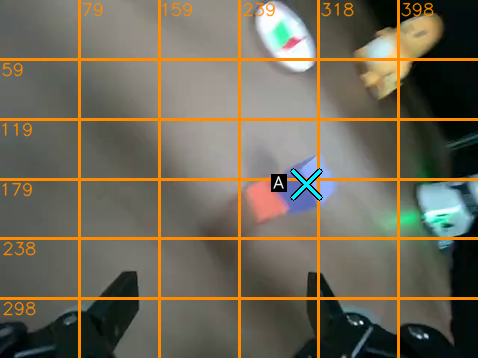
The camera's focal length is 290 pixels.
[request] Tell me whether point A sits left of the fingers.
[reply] No
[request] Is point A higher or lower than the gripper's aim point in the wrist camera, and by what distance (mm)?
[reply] 16 up
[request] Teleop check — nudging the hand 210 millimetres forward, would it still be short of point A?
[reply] Yes
